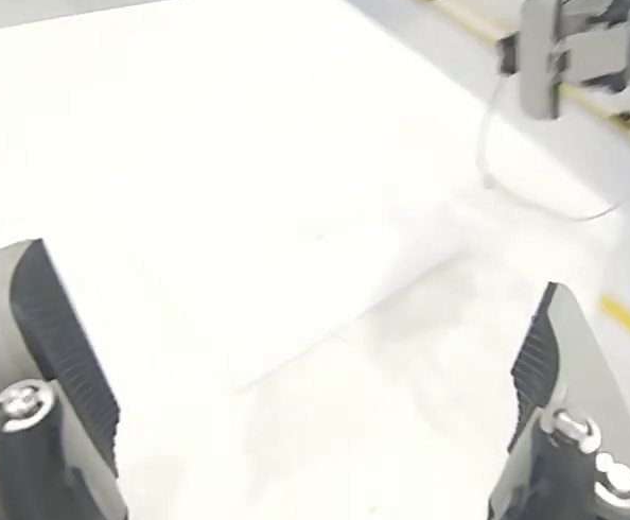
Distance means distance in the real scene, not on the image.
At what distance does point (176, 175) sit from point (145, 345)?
160 millimetres

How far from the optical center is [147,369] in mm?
313

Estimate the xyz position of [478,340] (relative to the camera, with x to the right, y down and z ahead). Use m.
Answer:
(0.144, 0.071, 0.445)

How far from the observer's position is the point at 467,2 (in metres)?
3.05

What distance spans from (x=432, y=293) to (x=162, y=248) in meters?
0.23

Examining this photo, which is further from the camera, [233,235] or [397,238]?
[397,238]

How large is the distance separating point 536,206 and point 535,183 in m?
0.05

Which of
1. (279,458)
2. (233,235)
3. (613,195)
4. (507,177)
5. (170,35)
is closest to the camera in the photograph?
(279,458)

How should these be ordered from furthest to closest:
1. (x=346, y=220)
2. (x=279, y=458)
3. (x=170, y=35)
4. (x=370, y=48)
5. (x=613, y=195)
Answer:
1. (x=613, y=195)
2. (x=370, y=48)
3. (x=170, y=35)
4. (x=346, y=220)
5. (x=279, y=458)

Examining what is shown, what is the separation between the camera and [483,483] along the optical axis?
1.181 feet

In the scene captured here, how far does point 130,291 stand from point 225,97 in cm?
25.5

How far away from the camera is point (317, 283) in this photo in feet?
1.34

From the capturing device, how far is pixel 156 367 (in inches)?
12.46

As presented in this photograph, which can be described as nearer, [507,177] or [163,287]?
[163,287]

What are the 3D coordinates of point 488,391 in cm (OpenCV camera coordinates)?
(14.3, 10.8, 41.5)

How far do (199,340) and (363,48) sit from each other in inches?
20.65

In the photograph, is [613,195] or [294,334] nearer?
[294,334]

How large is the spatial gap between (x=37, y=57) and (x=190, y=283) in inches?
10.41

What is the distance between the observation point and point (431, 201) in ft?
1.77

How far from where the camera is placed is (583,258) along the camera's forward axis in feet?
1.97

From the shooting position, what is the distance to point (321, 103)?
573 millimetres

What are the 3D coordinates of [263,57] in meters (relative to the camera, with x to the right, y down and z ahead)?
(-0.060, -0.233, 0.588)

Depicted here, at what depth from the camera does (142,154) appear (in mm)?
422
